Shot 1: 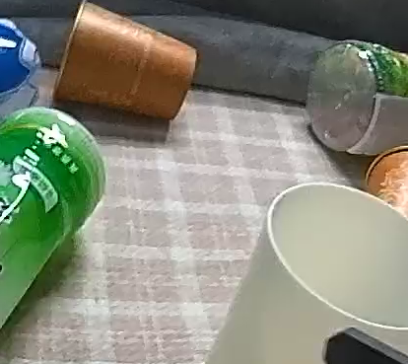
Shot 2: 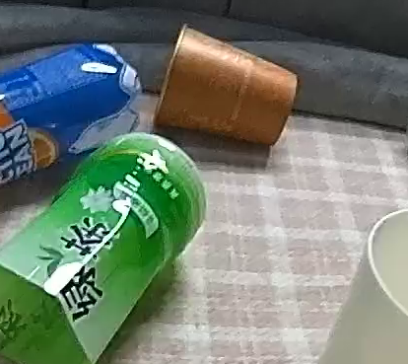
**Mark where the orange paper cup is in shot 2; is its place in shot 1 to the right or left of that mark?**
left

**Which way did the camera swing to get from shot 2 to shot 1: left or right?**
right

